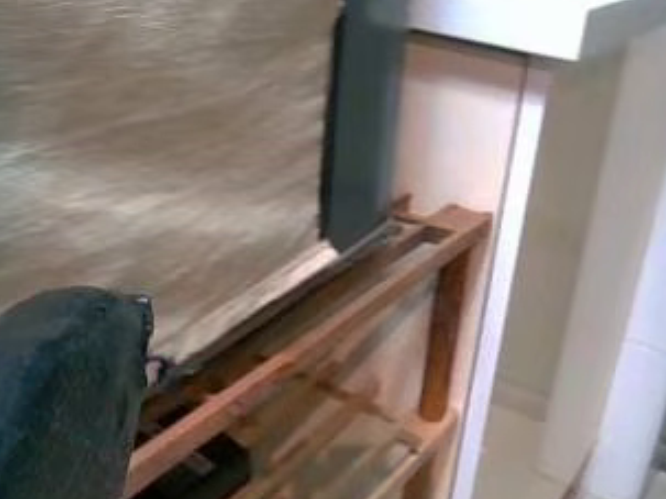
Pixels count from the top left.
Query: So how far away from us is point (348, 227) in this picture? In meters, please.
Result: 0.521
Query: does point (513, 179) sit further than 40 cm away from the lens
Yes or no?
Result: Yes
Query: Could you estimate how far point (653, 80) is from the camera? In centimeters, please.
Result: 86.7
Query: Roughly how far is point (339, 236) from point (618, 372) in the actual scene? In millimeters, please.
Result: 761
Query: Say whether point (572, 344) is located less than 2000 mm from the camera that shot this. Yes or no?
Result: Yes
